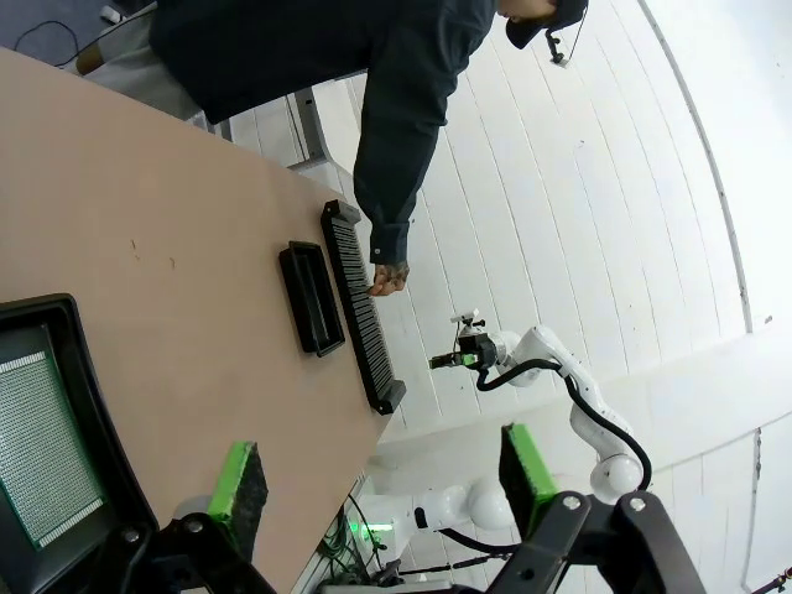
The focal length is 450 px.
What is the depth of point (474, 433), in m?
2.080
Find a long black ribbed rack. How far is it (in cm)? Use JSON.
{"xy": [386, 390], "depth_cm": 100.7}
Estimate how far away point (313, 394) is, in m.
0.691
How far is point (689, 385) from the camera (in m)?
1.905
